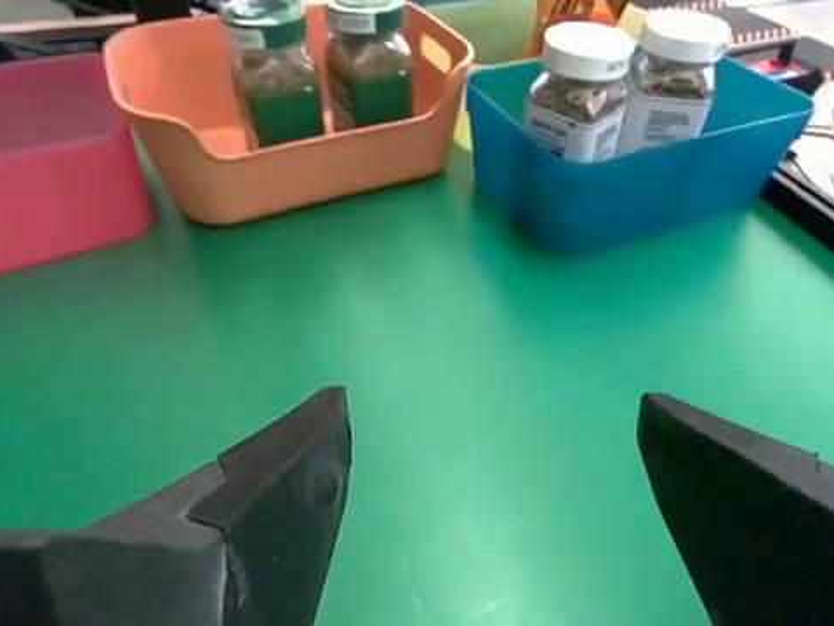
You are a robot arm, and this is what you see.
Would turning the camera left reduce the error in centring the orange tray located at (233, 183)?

Yes.

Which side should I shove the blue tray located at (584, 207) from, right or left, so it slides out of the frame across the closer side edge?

Left.

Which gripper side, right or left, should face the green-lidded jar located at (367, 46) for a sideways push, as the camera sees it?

Left.

